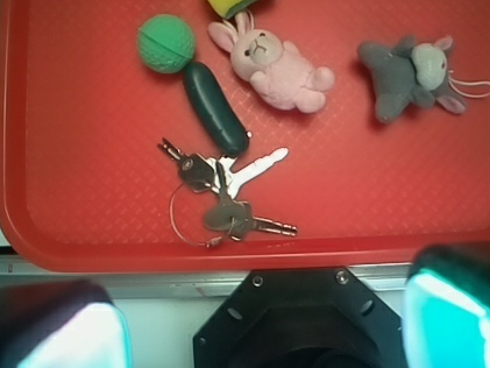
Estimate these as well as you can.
A horizontal scan of the image sees the grey mouse at column 411, row 76 before the pink bunny at column 271, row 62. At which edge, left or right, does the scan finish?
left
If a pointer landed on the green ball at column 165, row 42 when it was meant for the pink bunny at column 271, row 62, which direction would correct it, left or right?
right
If you widened the canvas to add room next to the dark green pickle toy at column 217, row 105 on the side away from the grey mouse at column 411, row 76, which edge would you extend, right or left?
left
